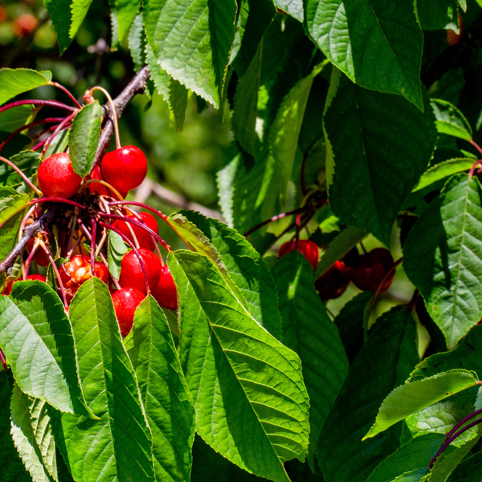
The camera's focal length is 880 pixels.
Work out which of the cluster of red cherries at (x=130, y=227) and the green leaf at (x=116, y=413) is closer to the camera. The nearer one is the green leaf.
How far away from the viewer does the red cherry stem at (x=462, y=431) sit, in millimetres? It's 372 millimeters away.
In three-dimensional space, how far apart are the green leaf at (x=116, y=413) and the cluster of red cherries at (x=130, y=227), in millimetres? Roughly 99 millimeters.
